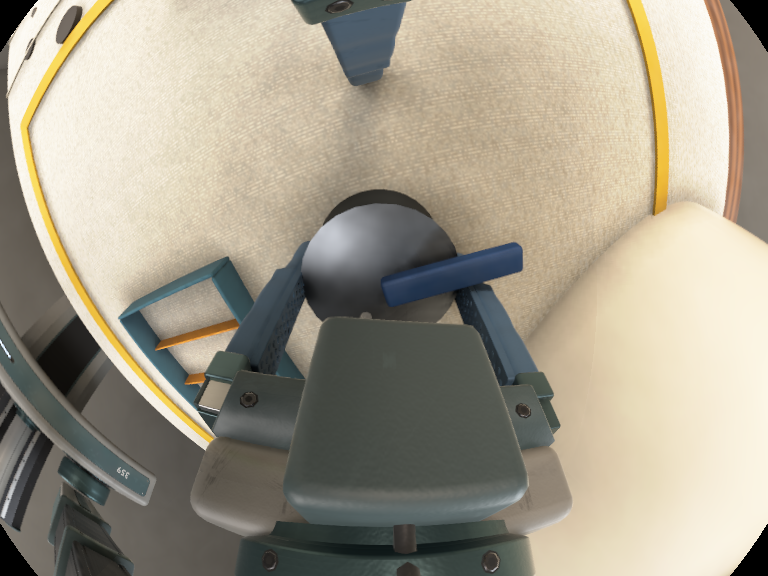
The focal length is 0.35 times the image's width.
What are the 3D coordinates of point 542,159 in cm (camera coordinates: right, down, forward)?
(10.1, -8.2, 13.9)

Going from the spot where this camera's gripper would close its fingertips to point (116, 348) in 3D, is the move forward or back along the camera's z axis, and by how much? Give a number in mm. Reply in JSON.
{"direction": "forward", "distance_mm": 39}

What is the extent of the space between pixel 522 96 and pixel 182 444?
2571mm

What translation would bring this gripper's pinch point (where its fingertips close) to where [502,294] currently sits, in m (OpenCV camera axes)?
(0.089, 0.023, 0.023)

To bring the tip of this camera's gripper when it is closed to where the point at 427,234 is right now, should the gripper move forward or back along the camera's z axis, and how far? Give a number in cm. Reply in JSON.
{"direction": "back", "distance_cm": 4.9}

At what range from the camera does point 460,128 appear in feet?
0.43

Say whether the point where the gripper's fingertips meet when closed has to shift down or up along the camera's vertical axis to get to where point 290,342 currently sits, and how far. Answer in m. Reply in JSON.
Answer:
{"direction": "down", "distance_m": 0.062}

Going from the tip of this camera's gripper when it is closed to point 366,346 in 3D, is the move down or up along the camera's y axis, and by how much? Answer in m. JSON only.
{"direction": "down", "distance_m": 0.028}

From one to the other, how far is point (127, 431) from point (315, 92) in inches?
87.41

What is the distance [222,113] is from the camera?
11.7cm

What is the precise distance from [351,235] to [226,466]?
9.8 centimetres

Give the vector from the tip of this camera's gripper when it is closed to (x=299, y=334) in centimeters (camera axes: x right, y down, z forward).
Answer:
(-6.6, 5.5, 3.5)

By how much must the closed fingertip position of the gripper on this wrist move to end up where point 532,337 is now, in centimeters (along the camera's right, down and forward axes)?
(13.0, 6.2, 4.3)

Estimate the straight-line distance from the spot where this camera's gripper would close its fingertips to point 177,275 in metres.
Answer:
0.16

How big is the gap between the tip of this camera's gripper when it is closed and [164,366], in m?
0.24

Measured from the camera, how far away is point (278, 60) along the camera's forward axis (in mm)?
105

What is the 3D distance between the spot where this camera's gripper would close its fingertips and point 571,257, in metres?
0.15

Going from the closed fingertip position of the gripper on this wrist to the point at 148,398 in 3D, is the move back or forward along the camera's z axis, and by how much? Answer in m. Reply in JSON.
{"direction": "forward", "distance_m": 0.097}

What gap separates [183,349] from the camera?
21.1 cm

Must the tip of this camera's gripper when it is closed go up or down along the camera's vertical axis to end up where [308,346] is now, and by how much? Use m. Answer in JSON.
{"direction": "down", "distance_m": 0.065}
